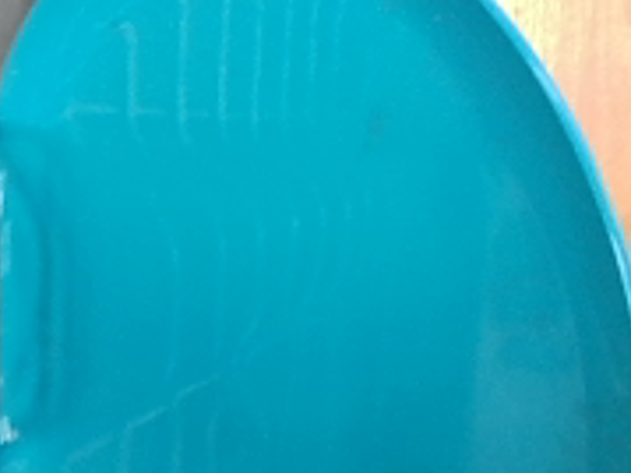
**which is deeper the surface at (555, 464) or the surface at (541, 15)**
Of the two, the surface at (555, 464) and the surface at (541, 15), the farther is the surface at (541, 15).

**Is the surface at (357, 160) nearer the camera than the surface at (611, 298), or is it the reverse?**
Of the surface at (357, 160) and the surface at (611, 298), nearest the camera position is the surface at (611, 298).

**For this image, is the plate at (315, 262) less than 10 centimeters away from the camera? Reply YES or NO.**
NO.

